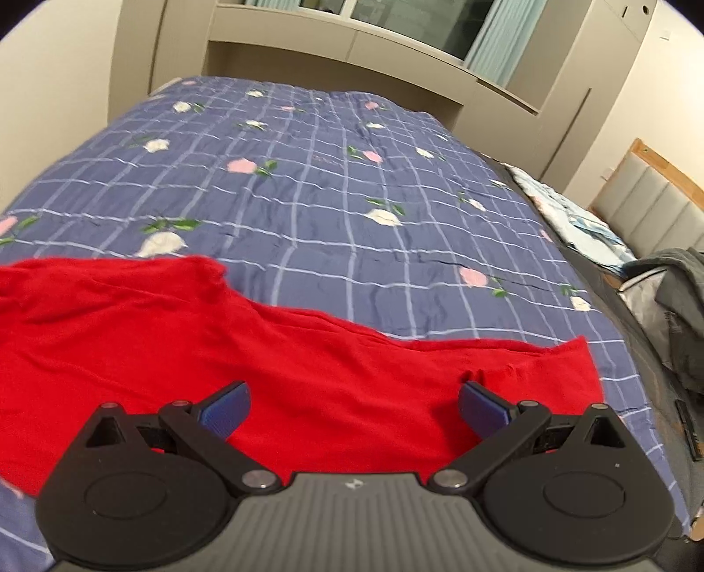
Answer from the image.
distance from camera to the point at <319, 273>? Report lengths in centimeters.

31.6cm

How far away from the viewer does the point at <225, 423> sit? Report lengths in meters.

0.110m

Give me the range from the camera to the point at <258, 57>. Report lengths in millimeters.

1298mm

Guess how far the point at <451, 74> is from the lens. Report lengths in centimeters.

131.8cm

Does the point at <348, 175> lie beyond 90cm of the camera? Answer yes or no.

no

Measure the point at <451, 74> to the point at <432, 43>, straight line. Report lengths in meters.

0.736m

